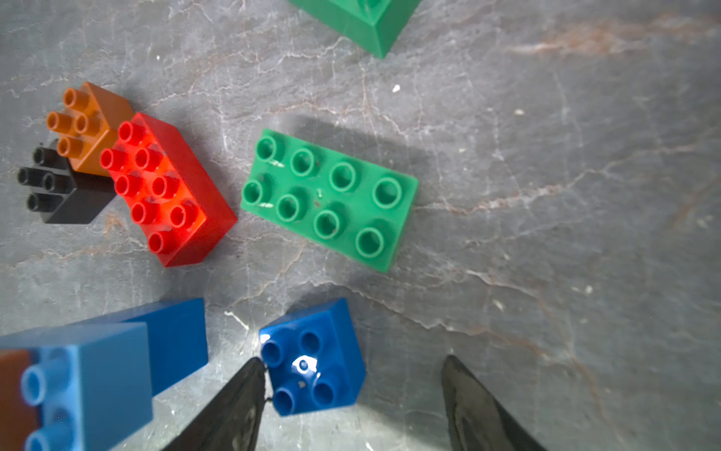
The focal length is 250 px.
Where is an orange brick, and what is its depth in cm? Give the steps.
Location: (91, 118)
Opposite edges: (70, 163), (101, 88)
Apparent size = √((101 − 70)² + (163 − 88)²) = 81 px
True size ≈ 4.0 cm
Distance = focal length × true size / apparent size = 250 × 4.0 / 81 = 12.3 cm
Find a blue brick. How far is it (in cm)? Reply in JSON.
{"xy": [309, 351], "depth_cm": 9.1}
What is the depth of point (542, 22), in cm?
9.1
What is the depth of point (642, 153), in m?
0.082
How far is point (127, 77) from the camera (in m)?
0.149
